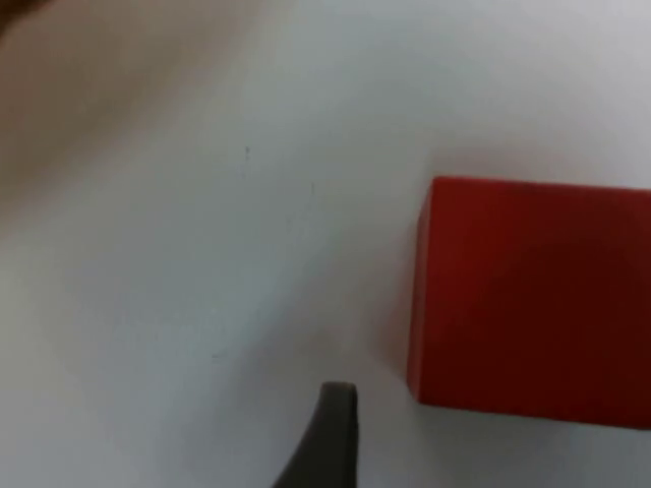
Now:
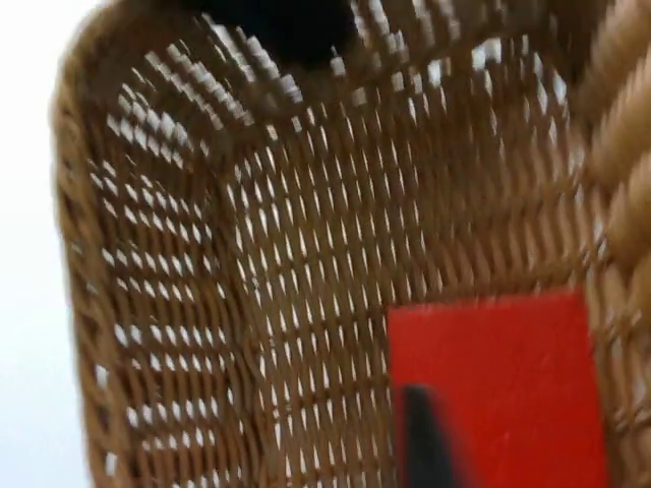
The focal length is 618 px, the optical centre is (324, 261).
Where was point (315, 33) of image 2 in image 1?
out of view
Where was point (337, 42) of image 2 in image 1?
out of view
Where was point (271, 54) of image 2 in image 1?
out of view
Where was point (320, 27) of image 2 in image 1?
out of view
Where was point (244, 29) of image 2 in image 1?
out of view
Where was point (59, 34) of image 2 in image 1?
out of view
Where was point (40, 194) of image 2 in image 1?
out of view
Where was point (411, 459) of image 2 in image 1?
on the gripper
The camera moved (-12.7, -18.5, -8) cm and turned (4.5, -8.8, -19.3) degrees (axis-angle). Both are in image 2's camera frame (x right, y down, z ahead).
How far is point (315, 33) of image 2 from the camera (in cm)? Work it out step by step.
Same point in image 1: out of view, so can't triangulate
Depth by eye: about 21.7 cm
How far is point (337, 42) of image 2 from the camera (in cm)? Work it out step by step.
Same point in image 1: out of view, so can't triangulate
Depth by eye: about 22.2 cm
